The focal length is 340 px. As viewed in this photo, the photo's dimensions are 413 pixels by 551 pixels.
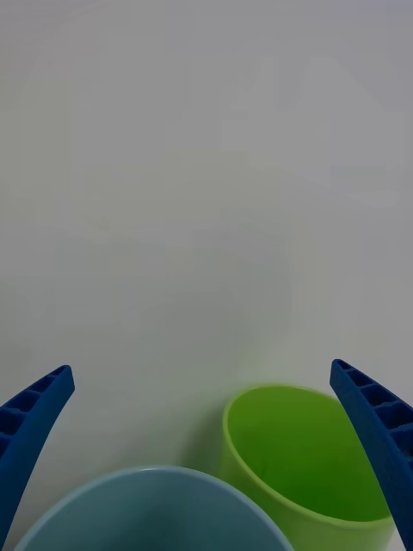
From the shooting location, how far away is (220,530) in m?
0.231

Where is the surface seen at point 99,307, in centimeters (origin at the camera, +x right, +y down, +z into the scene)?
(-8.2, 2.4, 26.3)

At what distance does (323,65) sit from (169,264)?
23.8cm

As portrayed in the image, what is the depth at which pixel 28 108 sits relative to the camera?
0.225 metres

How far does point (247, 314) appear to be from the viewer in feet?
1.091

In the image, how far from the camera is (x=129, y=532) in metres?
0.239

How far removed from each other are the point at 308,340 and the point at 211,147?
0.782 feet

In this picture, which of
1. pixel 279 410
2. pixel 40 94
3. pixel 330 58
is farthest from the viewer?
pixel 279 410

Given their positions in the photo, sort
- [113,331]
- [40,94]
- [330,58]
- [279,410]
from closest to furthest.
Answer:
[40,94] < [113,331] < [330,58] < [279,410]

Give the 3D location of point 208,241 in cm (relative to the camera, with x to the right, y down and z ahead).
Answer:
(0.3, -3.1, 29.4)

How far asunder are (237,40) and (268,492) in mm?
353

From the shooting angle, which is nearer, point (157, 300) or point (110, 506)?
point (110, 506)

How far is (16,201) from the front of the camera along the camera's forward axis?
230 mm

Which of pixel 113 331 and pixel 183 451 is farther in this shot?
pixel 183 451

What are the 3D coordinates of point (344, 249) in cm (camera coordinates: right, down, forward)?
(15.4, -3.1, 37.2)

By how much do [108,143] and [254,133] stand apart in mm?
128

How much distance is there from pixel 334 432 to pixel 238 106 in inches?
13.11

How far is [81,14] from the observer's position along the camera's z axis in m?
0.231

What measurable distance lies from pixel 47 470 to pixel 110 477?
9.0 cm

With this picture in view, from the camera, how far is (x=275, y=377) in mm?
378

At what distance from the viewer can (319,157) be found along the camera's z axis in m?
0.329

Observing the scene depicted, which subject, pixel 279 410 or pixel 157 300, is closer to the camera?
pixel 157 300

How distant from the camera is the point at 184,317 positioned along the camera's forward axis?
0.979 feet
